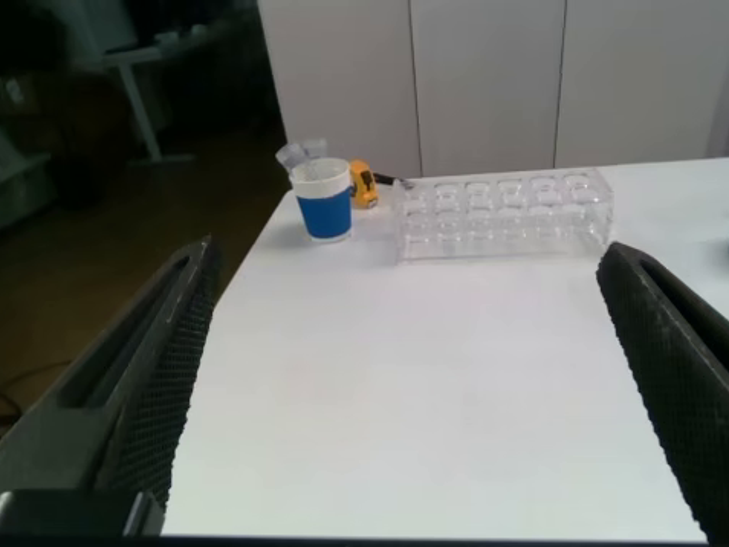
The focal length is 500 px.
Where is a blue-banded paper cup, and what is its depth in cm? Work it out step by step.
Pixel: (320, 176)
Edges: (320, 159), (320, 240)
Apparent size = 240 - 159 = 81 px
Physical size: about 10.5 cm
Depth = focal length * physical size / apparent size = 500 * 10.5 / 81 = 64.8 cm
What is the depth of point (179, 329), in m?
0.09
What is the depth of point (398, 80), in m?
1.37
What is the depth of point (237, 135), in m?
3.67
